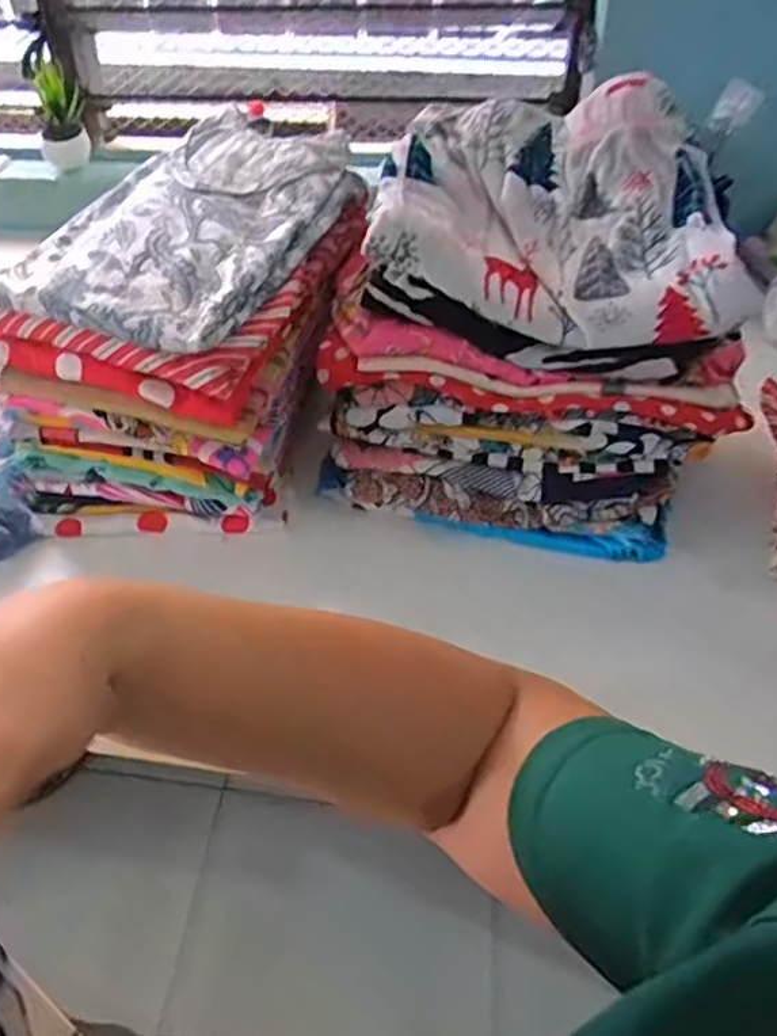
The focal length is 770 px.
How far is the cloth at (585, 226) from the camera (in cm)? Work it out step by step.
Edges: (362, 247), (738, 247)
Physical span ≈ 23.8 cm
Span in the image = 738 - 362 = 376 px
Distance = focal length × physical span / span in the image = 770 × 23.8 / 376 = 48.7 cm
